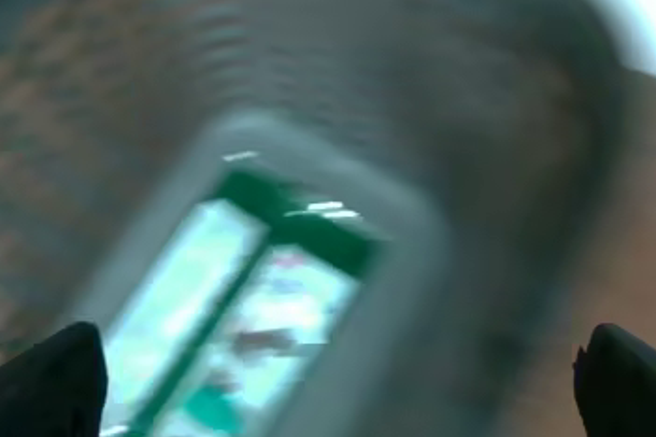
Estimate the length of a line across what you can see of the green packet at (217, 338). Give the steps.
Actual span ≈ 13.9 cm
Edge pixels: (138, 285), (294, 389)
Apparent span = √((294 - 138)² + (389 - 285)²) = 187 px
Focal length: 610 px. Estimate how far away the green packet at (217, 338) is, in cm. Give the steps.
Depth = focal length × actual span / apparent span = 610 × 13.9 / 187 = 45.3 cm
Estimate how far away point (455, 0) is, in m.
0.303
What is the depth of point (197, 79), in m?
0.460
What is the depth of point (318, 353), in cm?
43.0
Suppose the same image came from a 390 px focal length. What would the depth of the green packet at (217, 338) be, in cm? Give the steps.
Depth = focal length × actual span / apparent span = 390 × 13.9 / 187 = 29.0 cm
